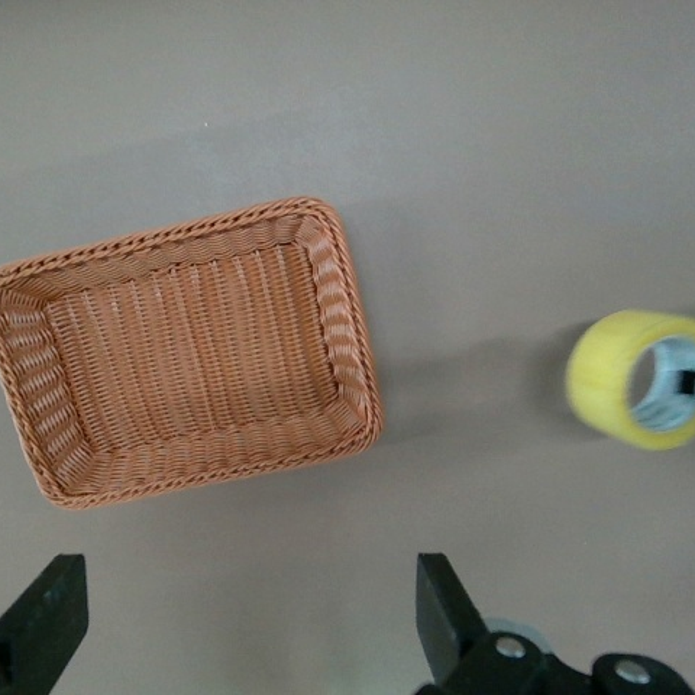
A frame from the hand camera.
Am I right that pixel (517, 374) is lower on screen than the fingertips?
No.
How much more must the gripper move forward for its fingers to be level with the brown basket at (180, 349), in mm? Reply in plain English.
The fingertips would draw level with the brown basket at (180, 349) after a forward move of 419 millimetres.
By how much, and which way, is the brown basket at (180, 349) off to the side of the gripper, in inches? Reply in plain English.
The horizontal offset in the image from the tool tip to the brown basket at (180, 349) is 4.0 inches to the left.
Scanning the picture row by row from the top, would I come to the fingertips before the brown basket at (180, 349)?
No.
